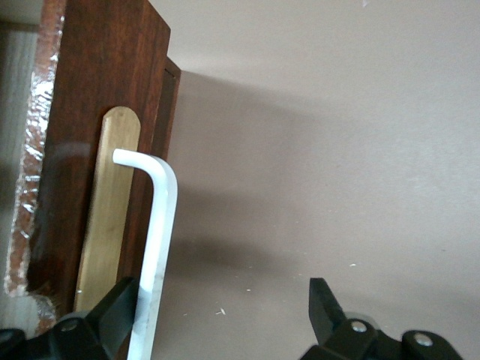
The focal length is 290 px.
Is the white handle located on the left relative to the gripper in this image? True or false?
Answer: true
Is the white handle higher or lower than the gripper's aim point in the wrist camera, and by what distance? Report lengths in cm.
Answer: up: 5.4 cm
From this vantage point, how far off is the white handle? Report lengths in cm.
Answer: ~13.9 cm
